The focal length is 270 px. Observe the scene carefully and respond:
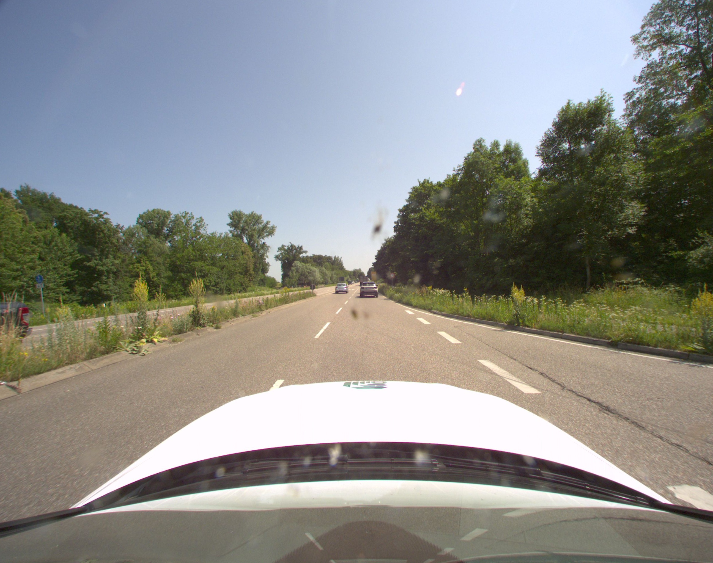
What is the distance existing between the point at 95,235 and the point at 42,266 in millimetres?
13262

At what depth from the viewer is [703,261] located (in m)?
10.3

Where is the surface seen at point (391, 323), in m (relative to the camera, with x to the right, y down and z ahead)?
(1.12, 1.60, 9.97)

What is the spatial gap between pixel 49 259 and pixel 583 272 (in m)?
67.4

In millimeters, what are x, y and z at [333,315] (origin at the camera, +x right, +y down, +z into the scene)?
(-1308, 1642, 12487)

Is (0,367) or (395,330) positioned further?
(395,330)

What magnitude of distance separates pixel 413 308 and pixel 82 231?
70.4 metres

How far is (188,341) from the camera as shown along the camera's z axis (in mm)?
7280

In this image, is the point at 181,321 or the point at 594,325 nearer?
the point at 594,325

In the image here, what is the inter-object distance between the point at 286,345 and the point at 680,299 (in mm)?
14682

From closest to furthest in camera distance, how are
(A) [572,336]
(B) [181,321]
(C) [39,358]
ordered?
(C) [39,358], (A) [572,336], (B) [181,321]

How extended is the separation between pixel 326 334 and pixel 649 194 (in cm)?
2272

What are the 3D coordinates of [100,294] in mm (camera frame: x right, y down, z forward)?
(-52041, 2933, 53257)

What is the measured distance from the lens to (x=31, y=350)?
173 inches

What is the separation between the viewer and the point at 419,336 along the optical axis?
24.8 ft

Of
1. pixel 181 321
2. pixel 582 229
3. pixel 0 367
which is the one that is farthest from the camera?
pixel 582 229

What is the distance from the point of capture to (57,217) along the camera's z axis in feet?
176

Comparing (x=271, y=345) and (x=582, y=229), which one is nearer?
(x=271, y=345)

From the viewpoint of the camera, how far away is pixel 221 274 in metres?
57.8

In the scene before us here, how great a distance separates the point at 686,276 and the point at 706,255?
3.37 metres

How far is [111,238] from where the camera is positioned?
5366 cm

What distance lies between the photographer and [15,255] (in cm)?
3606

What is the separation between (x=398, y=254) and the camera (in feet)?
114
